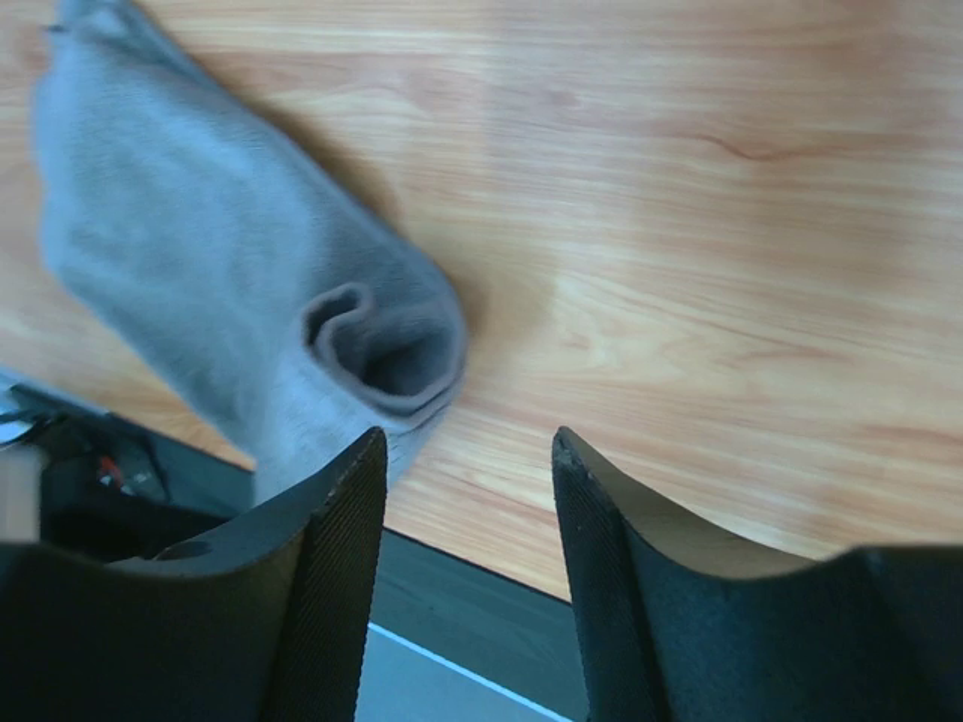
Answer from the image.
[INFO] the large plain grey terry towel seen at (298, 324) horizontal offset from tool tip: 6.6cm left
[INFO] the large plain grey terry towel forward distance from tips along the approach axis: 7.2cm
